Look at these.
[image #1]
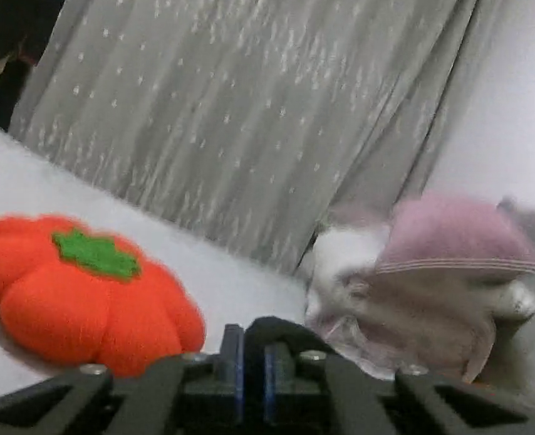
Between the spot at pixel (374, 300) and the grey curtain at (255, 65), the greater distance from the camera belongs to the grey curtain at (255, 65).
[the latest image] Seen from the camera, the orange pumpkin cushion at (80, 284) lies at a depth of 0.58 m.
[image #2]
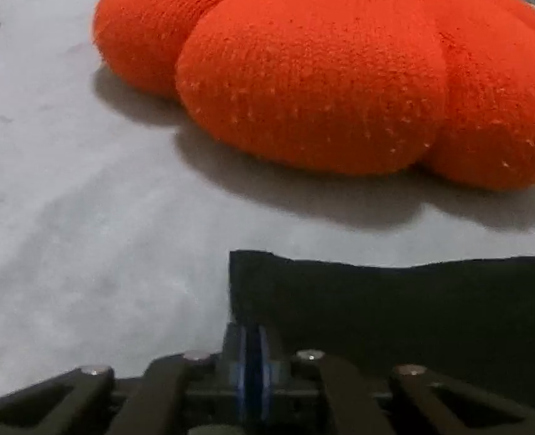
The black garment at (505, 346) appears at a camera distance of 0.17 m.
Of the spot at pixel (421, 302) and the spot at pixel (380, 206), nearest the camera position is the spot at pixel (421, 302).
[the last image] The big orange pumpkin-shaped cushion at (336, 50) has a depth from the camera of 0.20 m.
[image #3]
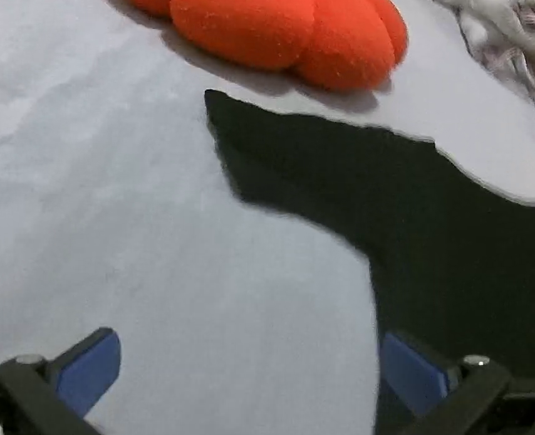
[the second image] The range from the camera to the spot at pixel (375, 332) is 0.17 m.
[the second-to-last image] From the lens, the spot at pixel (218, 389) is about 0.10 m away.
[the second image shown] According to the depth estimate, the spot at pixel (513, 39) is 0.24 m from the camera.
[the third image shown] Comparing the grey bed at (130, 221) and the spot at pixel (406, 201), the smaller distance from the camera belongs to the grey bed at (130, 221).
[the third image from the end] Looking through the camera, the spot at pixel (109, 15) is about 2.34 m away.
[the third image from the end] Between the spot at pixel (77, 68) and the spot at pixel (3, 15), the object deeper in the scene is the spot at pixel (77, 68).
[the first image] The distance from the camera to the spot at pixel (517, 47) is 2.14 m.
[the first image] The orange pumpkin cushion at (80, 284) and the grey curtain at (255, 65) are 2.08 m apart.
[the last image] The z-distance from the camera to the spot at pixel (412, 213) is 0.39 m.
